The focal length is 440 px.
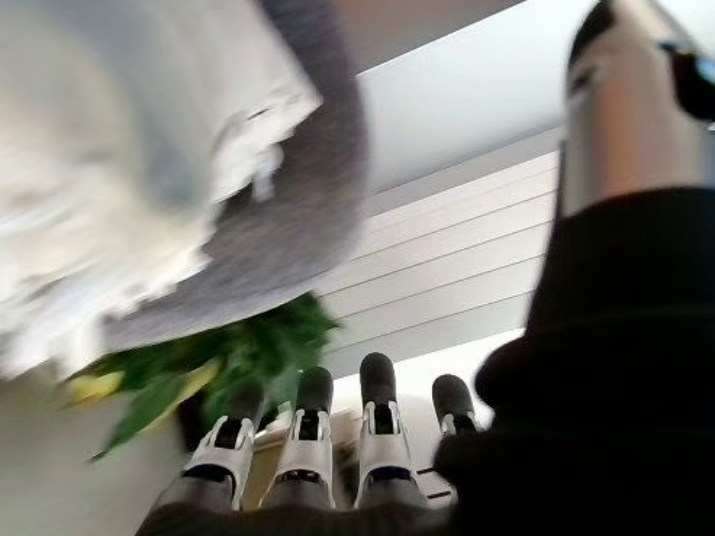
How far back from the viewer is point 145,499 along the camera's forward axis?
974 millimetres

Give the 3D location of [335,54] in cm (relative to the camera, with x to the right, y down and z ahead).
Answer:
(-2.8, -26.7, 55.6)

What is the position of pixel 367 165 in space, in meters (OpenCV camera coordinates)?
(0.012, -0.122, 0.530)

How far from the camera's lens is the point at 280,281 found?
0.312 meters

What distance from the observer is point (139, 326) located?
0.230 metres

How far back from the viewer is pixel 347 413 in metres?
1.426

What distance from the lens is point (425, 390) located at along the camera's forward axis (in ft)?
4.742

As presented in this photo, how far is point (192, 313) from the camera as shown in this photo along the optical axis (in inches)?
9.85

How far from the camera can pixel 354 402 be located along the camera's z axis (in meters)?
1.446

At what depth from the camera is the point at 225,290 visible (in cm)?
26.7

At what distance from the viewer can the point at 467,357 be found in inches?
55.84
